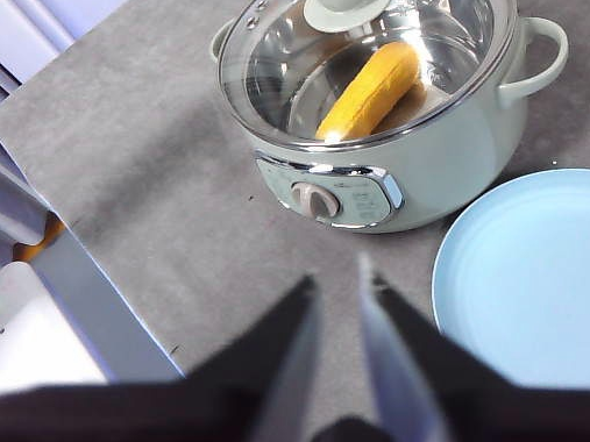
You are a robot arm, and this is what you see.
- lateral correction for the plate at (570,271): Right
- fingertips to the corn at (389,72): 0.335 metres
- axial distance tip to the plate at (570,271): 0.229 metres
